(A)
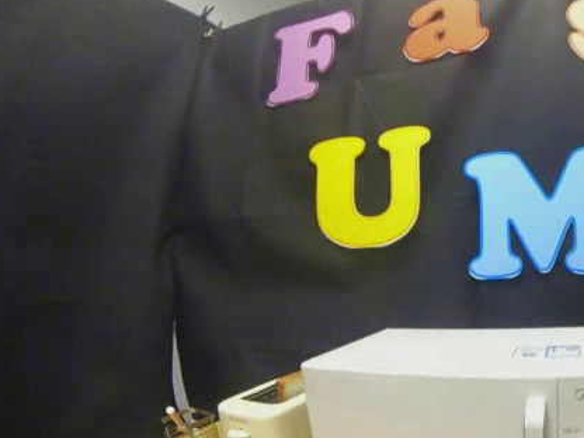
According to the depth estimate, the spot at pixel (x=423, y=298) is 939 mm from the camera.
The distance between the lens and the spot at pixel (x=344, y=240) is 1074 mm.
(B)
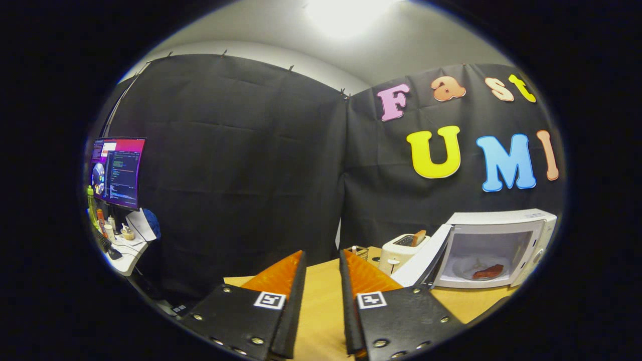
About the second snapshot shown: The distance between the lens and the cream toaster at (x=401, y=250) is 359 mm.
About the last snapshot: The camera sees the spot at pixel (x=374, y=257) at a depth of 604 mm.
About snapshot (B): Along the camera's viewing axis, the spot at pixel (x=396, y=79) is 934 mm out.
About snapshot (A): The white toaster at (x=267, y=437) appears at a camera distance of 588 mm.
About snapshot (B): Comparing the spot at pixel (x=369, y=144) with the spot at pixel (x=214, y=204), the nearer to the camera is the spot at pixel (x=214, y=204).
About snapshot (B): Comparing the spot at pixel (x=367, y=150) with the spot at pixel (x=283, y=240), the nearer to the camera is the spot at pixel (x=283, y=240).
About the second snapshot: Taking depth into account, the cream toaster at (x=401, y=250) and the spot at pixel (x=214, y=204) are 806 mm apart.
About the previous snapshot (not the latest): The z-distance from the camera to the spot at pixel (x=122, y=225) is 1225 mm.
